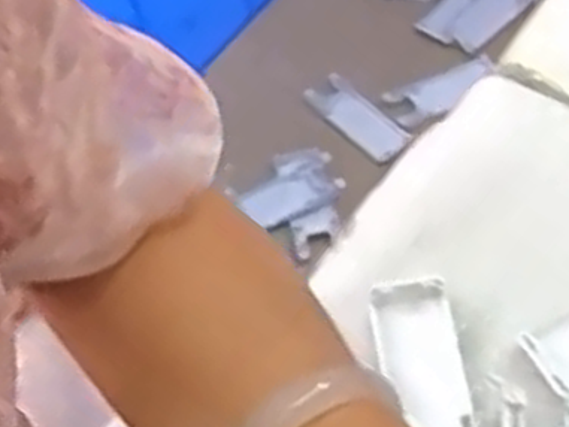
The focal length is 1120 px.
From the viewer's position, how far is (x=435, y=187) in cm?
61.1

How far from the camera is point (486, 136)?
2.052 feet

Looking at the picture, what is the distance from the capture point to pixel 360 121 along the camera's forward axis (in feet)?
3.192

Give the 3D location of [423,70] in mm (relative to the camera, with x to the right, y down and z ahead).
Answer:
(125, -128, 994)

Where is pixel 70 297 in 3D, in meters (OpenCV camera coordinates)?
(-0.073, 0.029, 0.391)

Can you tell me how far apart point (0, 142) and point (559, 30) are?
462mm

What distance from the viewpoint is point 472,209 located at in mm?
598

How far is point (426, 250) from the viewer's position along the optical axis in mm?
580

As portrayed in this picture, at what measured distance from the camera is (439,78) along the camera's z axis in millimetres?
985

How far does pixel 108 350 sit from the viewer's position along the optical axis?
38.8 cm

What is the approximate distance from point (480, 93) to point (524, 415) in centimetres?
20.2

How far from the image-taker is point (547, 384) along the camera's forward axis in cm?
52.8

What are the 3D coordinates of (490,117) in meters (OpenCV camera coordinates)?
(0.118, -0.055, 0.631)

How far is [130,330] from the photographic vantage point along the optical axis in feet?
1.235
